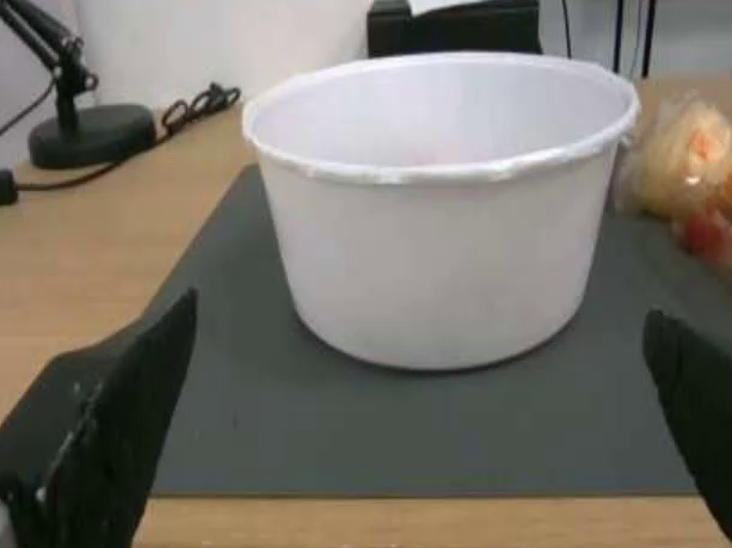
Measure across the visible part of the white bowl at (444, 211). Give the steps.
Physical span ≈ 17.2 cm
Edges: (274, 223), (605, 200)
Span in pixels = √((605 − 274)² + (223 − 200)²) = 332 px
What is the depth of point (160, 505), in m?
0.259
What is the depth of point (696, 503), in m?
0.234
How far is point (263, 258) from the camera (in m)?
0.430
